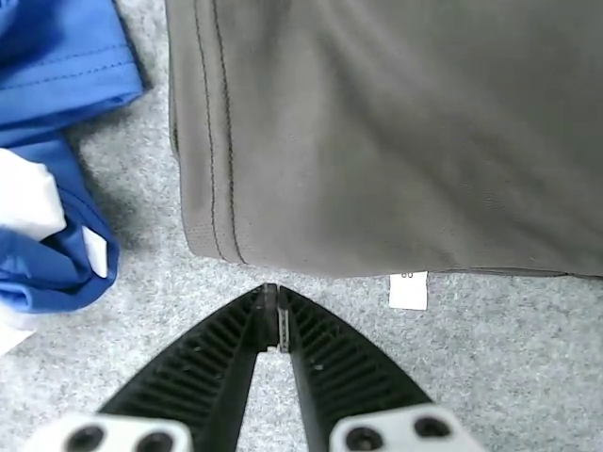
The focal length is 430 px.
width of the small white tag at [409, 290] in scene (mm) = 16
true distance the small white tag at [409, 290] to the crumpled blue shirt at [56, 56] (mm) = 159
